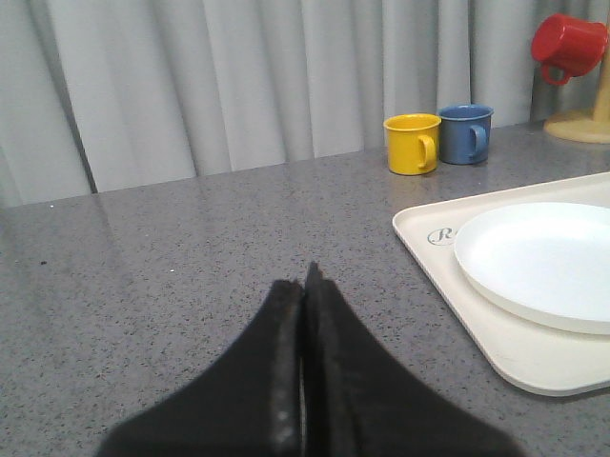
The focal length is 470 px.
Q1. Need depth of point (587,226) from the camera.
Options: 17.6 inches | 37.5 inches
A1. 17.6 inches

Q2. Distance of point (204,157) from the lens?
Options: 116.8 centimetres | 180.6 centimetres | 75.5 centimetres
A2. 75.5 centimetres

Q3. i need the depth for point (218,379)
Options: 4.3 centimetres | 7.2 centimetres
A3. 7.2 centimetres

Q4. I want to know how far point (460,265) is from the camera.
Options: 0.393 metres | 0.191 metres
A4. 0.393 metres

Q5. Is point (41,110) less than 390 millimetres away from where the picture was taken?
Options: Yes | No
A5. No

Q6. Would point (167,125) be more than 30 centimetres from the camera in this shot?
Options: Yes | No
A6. Yes

